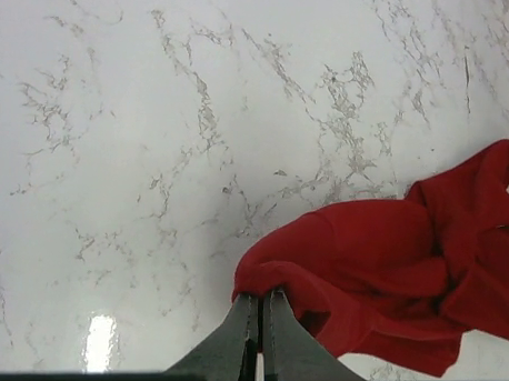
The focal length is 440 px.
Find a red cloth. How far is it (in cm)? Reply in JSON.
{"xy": [387, 279], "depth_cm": 40.3}
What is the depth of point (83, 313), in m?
0.392
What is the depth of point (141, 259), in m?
0.414
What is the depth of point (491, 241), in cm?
43.9
